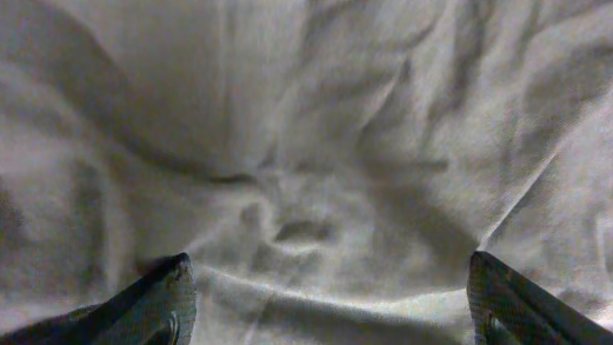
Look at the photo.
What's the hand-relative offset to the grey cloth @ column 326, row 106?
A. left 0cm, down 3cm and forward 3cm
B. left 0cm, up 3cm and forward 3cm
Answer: B
